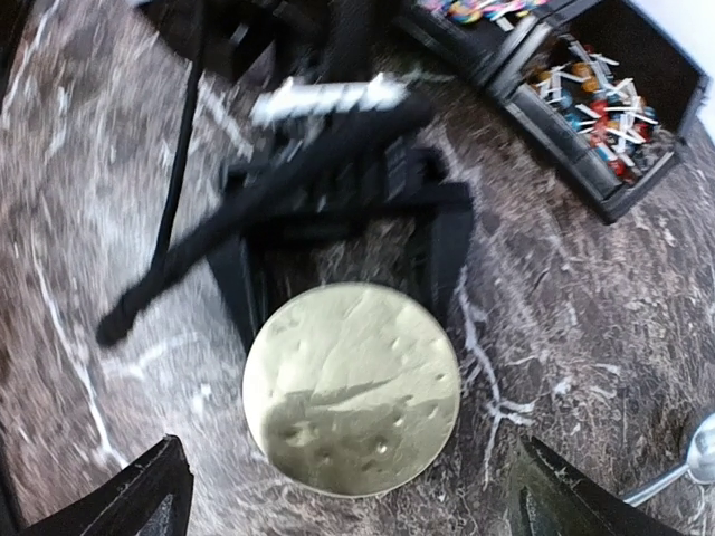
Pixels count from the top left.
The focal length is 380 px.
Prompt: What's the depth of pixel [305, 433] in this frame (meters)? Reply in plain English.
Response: The distance between the lens and pixel [305, 433] is 0.133 m.

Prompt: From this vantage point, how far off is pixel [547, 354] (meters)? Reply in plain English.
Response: Pixel [547, 354] lies at roughly 0.210 m from the camera.

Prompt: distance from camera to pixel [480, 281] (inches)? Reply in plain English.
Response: In camera coordinates, pixel [480, 281] has a depth of 8.6 in.

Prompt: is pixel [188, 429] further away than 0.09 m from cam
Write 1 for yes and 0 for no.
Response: 1

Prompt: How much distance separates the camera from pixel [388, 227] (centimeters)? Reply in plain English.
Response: Pixel [388, 227] has a depth from the camera of 22.5 cm.

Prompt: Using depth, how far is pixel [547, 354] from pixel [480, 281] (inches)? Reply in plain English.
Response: The actual distance between pixel [547, 354] and pixel [480, 281] is close to 2.5 in.

